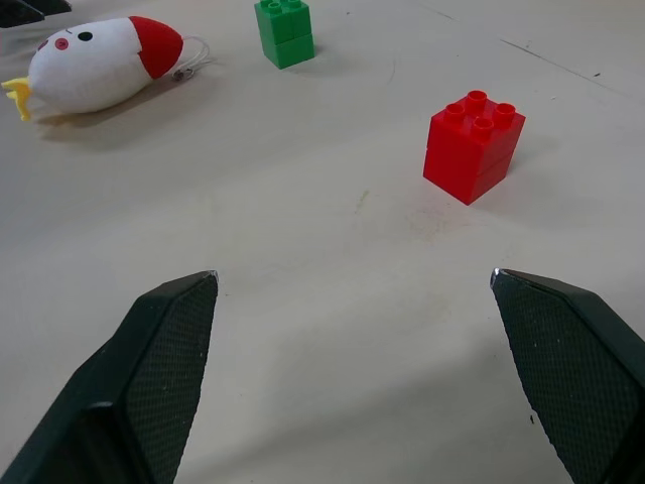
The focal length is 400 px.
Q: With col = int(2 * x / width), which index would the red cube near column 474, row 136 get, column 1 or column 0?
a: column 0
b: column 1
A: b
Q: A box must be placed so both the red cube near column 474, row 136 and the green cube near column 285, row 54 are to its left in the image. Which one should it sit just beside, the green cube near column 285, row 54 or the red cube near column 474, row 136?
a: the green cube
b: the red cube
A: b
